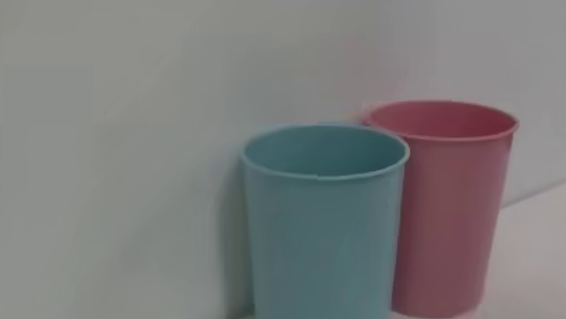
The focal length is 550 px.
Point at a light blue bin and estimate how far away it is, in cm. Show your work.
Position in the image: (323, 224)
Opposite edges: (250, 248), (395, 248)
Size in the image = 395 - 250 = 145 px
True size ~ 14.5 cm
Depth = focal length * true size / size in the image = 550 * 14.5 / 145 = 55.0 cm
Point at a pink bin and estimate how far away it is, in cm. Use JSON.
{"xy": [454, 174], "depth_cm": 57.5}
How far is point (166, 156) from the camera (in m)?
0.56
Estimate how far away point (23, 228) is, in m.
0.51
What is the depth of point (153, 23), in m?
0.51
